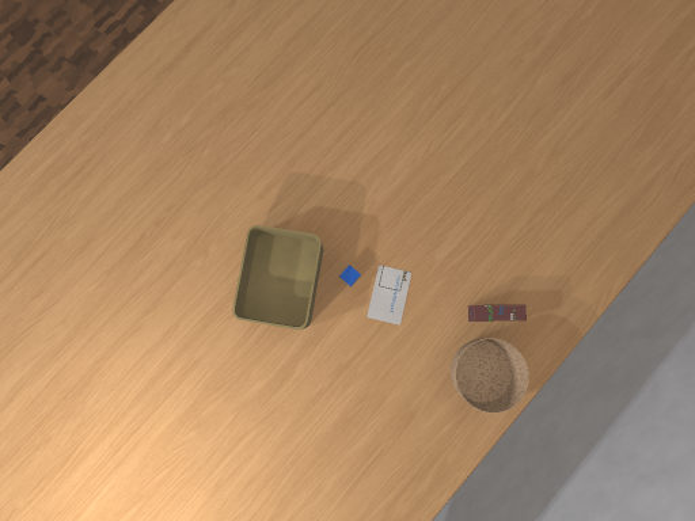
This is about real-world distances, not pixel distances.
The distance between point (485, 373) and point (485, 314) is 3.8 inches.
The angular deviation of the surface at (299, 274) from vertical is 90 deg.
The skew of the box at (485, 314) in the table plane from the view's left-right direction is 1 deg.
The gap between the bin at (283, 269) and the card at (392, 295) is 3.4 inches.
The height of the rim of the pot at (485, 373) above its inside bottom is 2.1 inches.
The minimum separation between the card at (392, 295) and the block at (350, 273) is 1.0 inches.
